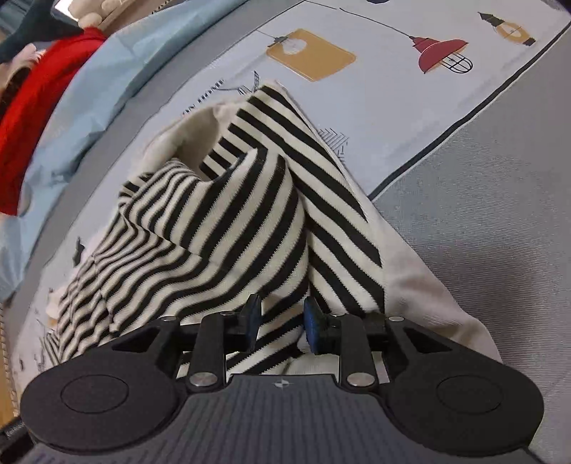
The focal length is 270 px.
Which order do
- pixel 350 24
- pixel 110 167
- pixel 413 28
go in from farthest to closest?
pixel 110 167 → pixel 350 24 → pixel 413 28

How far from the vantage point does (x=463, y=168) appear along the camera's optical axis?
15.4cm

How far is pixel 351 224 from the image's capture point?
16.2cm

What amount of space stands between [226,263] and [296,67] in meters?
0.22

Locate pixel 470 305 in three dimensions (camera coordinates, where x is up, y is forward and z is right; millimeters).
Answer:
(-41, 134, 117)

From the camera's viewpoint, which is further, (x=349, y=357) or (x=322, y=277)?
(x=322, y=277)

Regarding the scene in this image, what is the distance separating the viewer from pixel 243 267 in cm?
16.6

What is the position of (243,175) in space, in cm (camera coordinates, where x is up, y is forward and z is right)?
(4.3, 17.1, -2.6)

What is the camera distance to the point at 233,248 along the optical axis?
0.17m

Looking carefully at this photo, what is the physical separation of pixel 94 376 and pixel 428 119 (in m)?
0.24

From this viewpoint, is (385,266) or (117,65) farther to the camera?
(117,65)

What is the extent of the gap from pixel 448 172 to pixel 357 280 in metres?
0.10

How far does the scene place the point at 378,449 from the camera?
0.115 ft

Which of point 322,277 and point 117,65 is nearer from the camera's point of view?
point 322,277

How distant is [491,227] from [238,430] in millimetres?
182

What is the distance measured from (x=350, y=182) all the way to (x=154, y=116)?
32.9 centimetres

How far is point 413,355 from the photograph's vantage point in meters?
0.06

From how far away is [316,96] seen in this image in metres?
0.22

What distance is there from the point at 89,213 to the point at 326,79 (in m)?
0.41

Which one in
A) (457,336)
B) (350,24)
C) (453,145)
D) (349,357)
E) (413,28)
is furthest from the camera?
(350,24)

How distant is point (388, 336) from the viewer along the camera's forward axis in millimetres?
82

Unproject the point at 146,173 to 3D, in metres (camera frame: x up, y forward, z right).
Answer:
(0.060, 0.212, -0.122)

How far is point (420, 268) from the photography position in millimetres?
126
